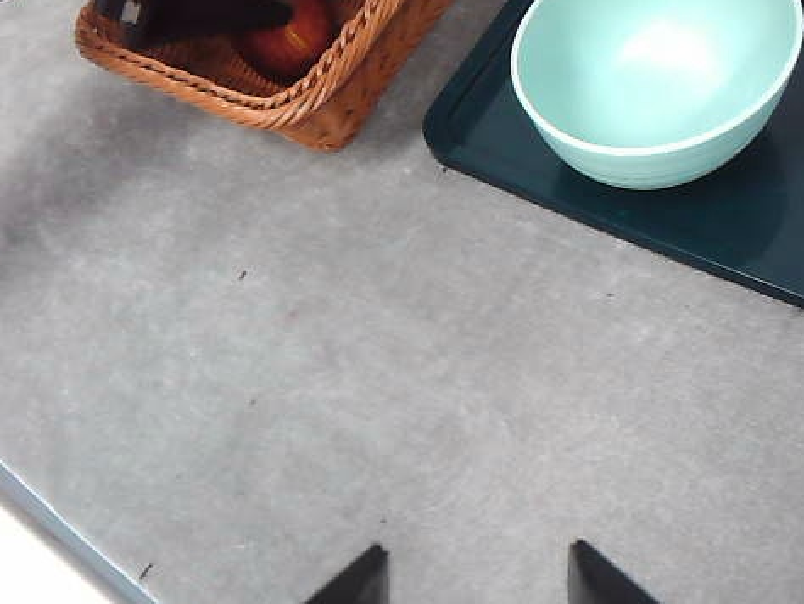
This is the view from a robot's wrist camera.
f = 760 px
Suppose the bowl at (648, 80) and a cup placed at the exact middle of the image trade positions. Which way does the bowl at (648, 80) travel, left or right? Answer: left
Viewed in portrait after an anticlockwise quarter-turn, does the bowl at (648, 80) lie toward the bottom or top? Answer: top
